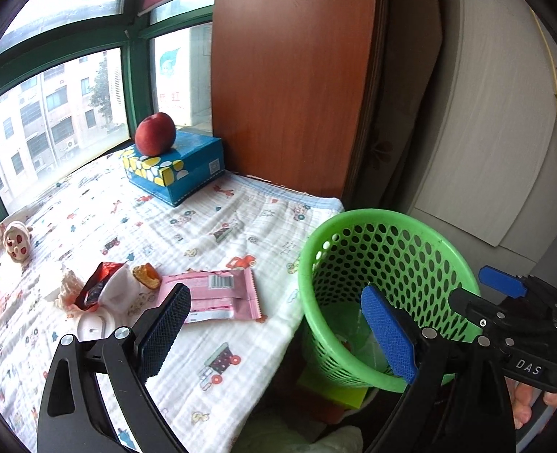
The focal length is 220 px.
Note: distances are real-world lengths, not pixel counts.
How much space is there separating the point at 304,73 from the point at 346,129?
0.379 ft

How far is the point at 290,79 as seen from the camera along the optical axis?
0.312 metres

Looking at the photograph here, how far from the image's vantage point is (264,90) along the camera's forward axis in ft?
1.122

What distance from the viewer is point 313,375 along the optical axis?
0.339m

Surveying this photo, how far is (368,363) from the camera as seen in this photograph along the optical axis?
33.9 centimetres

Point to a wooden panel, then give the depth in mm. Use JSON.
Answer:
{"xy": [286, 91], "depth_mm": 330}

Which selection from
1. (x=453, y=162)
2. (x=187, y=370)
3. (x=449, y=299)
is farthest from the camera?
(x=453, y=162)

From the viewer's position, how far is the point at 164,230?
0.347m

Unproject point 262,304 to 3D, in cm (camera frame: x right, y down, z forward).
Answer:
(-1.9, 9.3, 25.4)

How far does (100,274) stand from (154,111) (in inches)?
28.15

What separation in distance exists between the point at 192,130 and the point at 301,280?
2.983ft

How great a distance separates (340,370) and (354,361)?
0.082 meters

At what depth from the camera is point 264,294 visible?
0.266 meters

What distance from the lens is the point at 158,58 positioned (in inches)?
27.46

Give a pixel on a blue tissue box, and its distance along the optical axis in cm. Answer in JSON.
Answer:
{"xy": [177, 167], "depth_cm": 35.7}

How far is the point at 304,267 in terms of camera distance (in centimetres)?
23.2

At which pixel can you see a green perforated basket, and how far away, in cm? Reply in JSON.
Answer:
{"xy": [452, 251], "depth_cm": 27.0}

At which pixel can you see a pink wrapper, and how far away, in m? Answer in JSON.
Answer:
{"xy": [217, 294], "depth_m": 0.241}

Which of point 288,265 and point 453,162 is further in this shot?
point 453,162

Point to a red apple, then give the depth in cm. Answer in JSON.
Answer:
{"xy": [155, 134], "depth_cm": 34.6}

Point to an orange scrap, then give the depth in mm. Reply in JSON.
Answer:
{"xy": [146, 274], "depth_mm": 256}

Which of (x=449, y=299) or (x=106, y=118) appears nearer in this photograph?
(x=449, y=299)

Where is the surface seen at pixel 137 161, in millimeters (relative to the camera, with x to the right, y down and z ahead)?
(-282, -130, 369)
